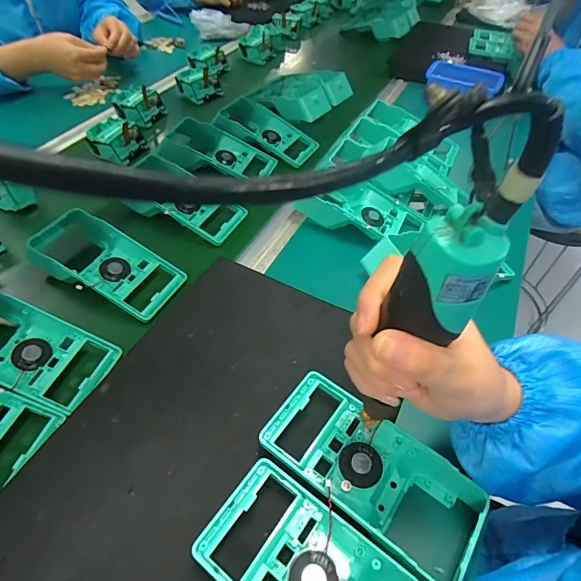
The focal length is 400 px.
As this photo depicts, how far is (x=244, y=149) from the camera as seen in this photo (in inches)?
26.12

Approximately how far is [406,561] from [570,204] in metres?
0.932

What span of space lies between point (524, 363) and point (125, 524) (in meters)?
0.307

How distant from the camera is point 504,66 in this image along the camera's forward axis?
89.2 cm

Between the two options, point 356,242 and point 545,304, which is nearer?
point 356,242

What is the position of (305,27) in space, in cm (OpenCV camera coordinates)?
(4.1, -73.4, 110.4)

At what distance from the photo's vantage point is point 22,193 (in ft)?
1.867

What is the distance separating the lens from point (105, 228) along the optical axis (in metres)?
0.502

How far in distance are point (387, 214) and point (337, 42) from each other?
0.770 metres

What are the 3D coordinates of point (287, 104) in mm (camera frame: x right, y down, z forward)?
(-6, -343, 728)

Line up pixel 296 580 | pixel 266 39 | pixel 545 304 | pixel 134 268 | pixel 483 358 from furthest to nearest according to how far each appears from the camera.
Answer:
pixel 545 304
pixel 266 39
pixel 134 268
pixel 296 580
pixel 483 358

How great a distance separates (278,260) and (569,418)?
0.356 meters

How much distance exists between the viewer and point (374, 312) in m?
0.217

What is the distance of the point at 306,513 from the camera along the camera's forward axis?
29.2cm

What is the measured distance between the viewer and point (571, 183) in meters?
0.889

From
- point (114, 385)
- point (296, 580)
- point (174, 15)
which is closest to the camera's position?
point (296, 580)

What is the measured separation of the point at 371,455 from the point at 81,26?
1154 millimetres

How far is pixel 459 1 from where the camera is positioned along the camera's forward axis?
1315 millimetres

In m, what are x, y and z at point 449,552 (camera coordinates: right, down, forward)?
(0.127, 0.209, 0.316)

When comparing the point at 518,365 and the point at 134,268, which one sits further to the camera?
the point at 134,268

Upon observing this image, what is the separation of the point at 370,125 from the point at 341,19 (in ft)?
2.622

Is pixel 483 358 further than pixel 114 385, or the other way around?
pixel 114 385

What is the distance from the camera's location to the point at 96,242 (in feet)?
1.721
